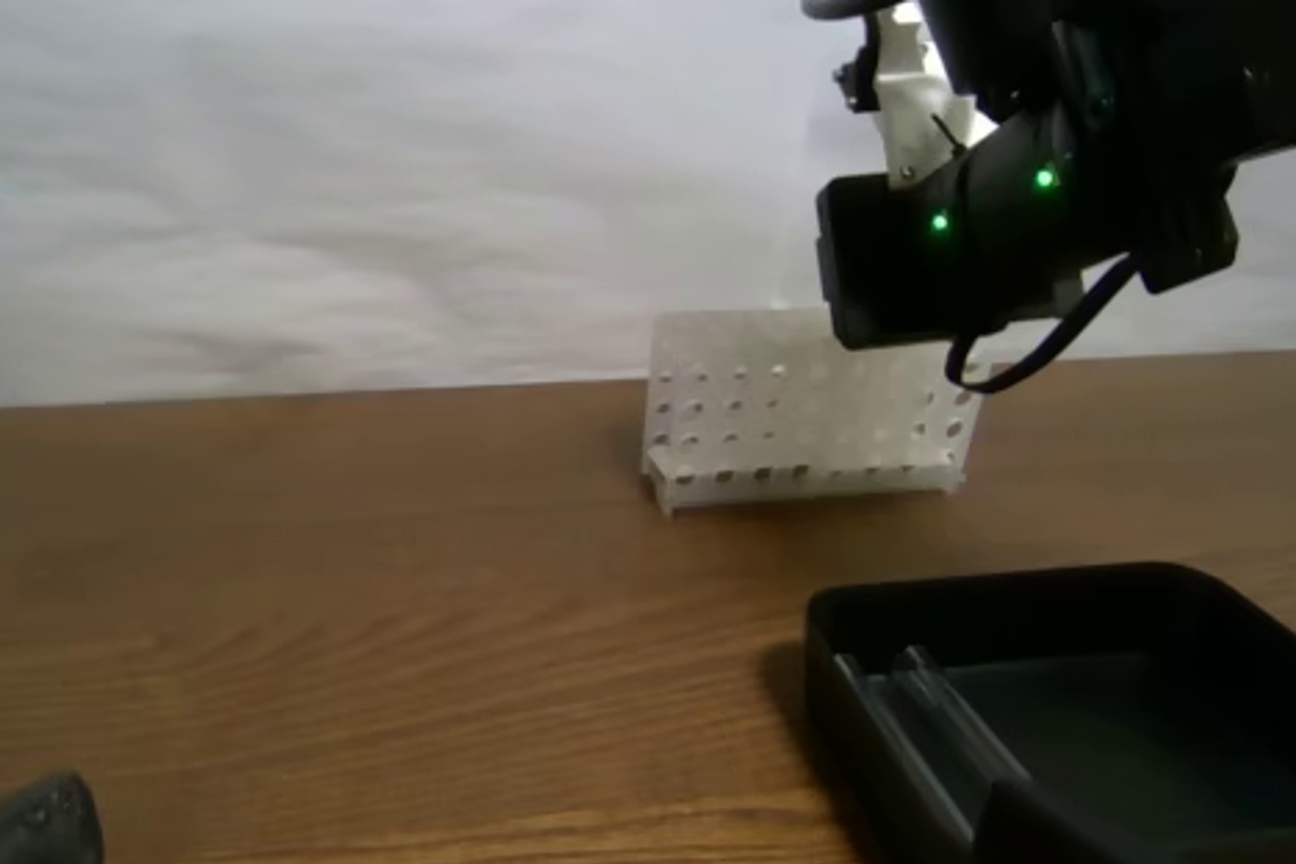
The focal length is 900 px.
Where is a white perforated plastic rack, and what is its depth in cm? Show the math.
Location: (785, 416)
Edge pixels: (647, 414), (979, 402)
Apparent span = √((979 − 647)² + (414 − 402)²) = 332 px
Real span ≈ 18.3 cm
Distance = focal length × real span ÷ apparent span = 900 × 18.3 ÷ 332 = 49.6 cm
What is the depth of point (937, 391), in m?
0.480
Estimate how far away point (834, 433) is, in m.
0.481
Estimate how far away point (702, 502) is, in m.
0.491
